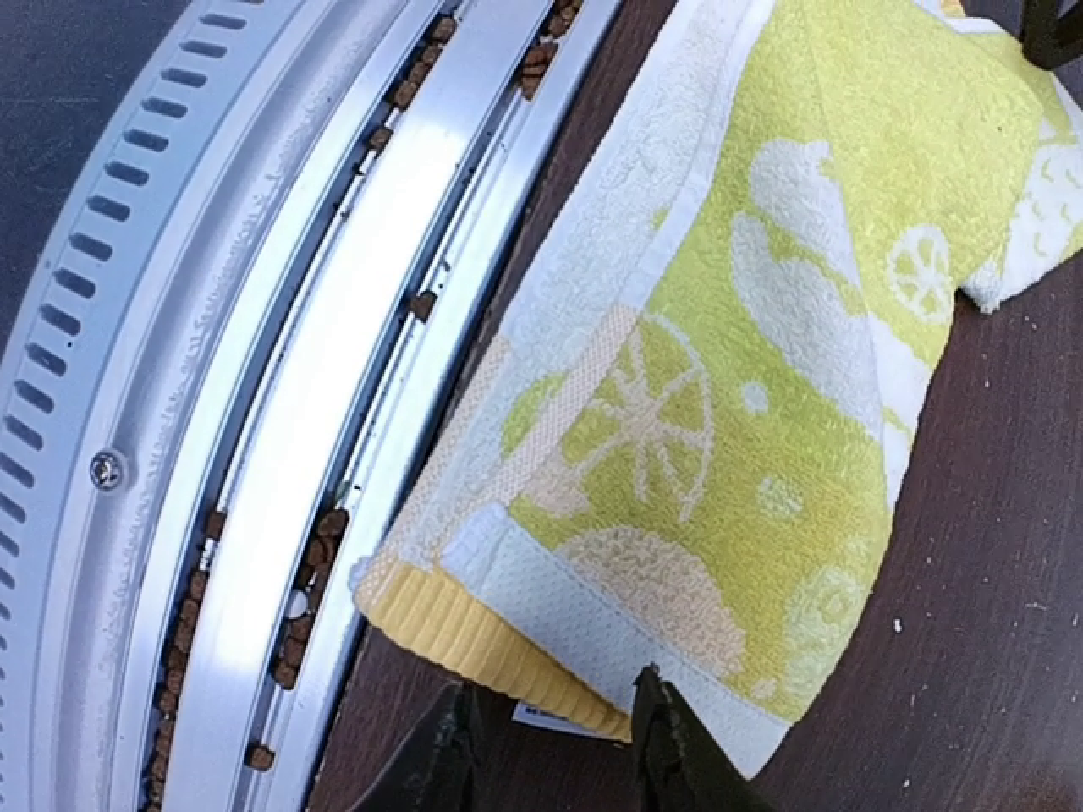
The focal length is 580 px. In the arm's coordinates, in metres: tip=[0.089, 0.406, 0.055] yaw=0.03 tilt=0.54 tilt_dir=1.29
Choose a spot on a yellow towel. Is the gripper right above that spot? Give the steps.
Yellow towel: at (660, 482)
Where the gripper would land: (531, 648)
Gap right in the image: about 0.031 m
Gap up in the image: about 0.039 m
Image right, in the arm's axes = (cos(yaw), sin(yaw)) = (cos(0.03), sin(0.03)) = (1.000, 0.030)
Image up, in the arm's axes = (-sin(yaw), cos(yaw)) = (-0.030, 1.000)
Move = gap right * image right + gap up * image up = 0.031 * (1.000, 0.030) + 0.039 * (-0.030, 1.000) = (0.030, 0.040) m
Goal = tip + move = (0.089, 0.406) + (0.030, 0.040) = (0.119, 0.446) m
Length of the move = sqrt(0.030^2 + 0.040^2) = 0.050 m
Lined up (within 0.02 m)? 0.050 >= 0.02, so no
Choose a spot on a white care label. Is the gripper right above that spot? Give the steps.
White care label: at (528, 714)
Where the gripper would land: (531, 648)
Gap right in the image: about 0.000 m
Gap up in the image: about -0.021 m
Image right, in the arm's axes = (cos(yaw), sin(yaw)) = (cos(0.03), sin(0.03)) = (1.000, 0.030)
Image up, in the arm's axes = (-sin(yaw), cos(yaw)) = (-0.030, 1.000)
Move = gap right * image right + gap up * image up = 0.000 * (1.000, 0.030) + (-0.021) * (-0.030, 1.000) = (0.001, -0.021) m
Goal = tip + move = (0.089, 0.406) + (0.001, -0.021) = (0.090, 0.385) m
Length of the move = sqrt(0.001^2 + (-0.021)^2) = 0.021 m
Lined up (within 0.02 m)? 0.021 >= 0.02, so no
